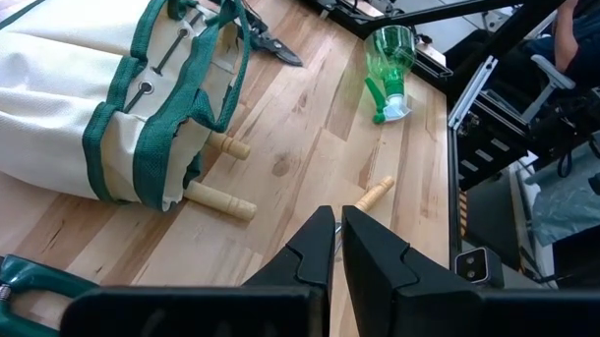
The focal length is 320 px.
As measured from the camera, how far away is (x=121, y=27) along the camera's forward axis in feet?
0.739

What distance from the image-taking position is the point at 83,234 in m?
0.254

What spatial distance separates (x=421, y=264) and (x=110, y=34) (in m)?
0.250

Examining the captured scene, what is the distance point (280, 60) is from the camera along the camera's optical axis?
1.621 ft

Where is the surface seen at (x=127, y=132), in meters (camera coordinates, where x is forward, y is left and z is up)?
(0.205, 0.111, 0.023)

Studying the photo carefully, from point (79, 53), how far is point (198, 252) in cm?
17.7

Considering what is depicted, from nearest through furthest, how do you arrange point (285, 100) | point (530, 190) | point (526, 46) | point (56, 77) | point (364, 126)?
1. point (56, 77)
2. point (285, 100)
3. point (364, 126)
4. point (526, 46)
5. point (530, 190)

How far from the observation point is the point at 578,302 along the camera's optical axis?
0.033 meters

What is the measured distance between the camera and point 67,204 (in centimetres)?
26.1

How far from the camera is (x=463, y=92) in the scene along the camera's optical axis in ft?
2.045

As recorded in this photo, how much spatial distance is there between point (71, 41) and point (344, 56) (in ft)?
1.493

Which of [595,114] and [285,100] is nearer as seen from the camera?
[285,100]

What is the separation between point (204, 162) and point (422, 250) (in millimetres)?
288

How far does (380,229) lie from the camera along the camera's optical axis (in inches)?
3.26

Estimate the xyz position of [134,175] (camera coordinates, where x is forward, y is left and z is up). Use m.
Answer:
(0.212, 0.110, -0.005)

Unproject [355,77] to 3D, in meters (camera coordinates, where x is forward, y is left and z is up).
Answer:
(0.562, -0.099, 0.162)

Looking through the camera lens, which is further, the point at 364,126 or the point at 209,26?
the point at 364,126

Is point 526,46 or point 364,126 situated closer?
point 364,126

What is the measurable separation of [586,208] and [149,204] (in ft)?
7.423

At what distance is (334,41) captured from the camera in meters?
0.600

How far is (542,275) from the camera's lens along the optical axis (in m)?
1.967

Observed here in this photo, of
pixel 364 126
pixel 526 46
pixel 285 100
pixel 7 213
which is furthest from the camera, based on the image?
pixel 526 46

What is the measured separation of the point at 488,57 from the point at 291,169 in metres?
0.482
